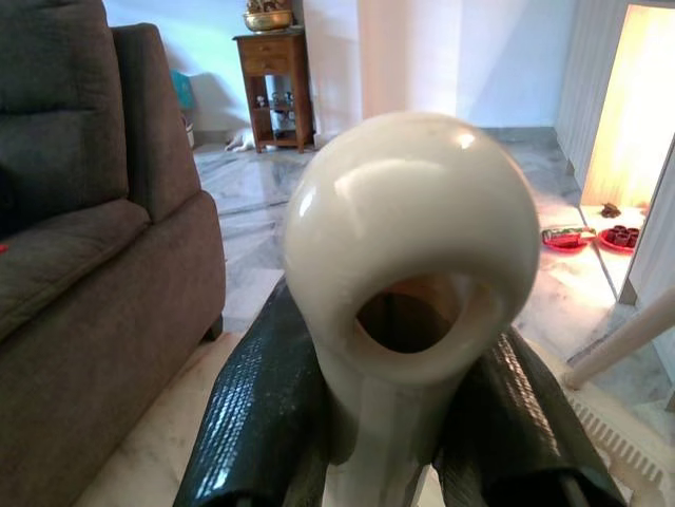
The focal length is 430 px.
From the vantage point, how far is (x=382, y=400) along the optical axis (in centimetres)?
6.1

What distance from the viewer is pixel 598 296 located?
125.7 cm

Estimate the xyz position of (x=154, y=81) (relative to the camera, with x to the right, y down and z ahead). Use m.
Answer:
(-0.373, -0.336, 0.863)

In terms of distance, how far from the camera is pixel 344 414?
0.216ft

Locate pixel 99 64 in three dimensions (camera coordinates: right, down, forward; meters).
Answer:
(-0.438, -0.335, 0.783)

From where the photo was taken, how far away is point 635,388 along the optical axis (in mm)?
970

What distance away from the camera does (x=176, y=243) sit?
92.5 centimetres

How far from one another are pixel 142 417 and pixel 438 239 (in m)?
1.15

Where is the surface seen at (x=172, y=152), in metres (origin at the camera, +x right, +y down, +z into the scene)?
(-0.358, -0.207, 0.918)

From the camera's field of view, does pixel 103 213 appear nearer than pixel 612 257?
Yes

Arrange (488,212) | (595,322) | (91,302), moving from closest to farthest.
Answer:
(488,212) < (91,302) < (595,322)

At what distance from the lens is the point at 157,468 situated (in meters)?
0.90

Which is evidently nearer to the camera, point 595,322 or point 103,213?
point 103,213

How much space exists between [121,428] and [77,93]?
636mm

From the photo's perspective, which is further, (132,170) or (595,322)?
(595,322)

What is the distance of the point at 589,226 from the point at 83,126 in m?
1.58

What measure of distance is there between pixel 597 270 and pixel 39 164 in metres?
1.49

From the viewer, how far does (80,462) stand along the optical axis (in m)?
0.76

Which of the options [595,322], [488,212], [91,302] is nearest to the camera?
[488,212]

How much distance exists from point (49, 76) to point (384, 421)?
92.9 cm

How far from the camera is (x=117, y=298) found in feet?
2.58

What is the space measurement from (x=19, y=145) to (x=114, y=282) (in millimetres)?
294

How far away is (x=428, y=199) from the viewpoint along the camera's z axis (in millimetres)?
63
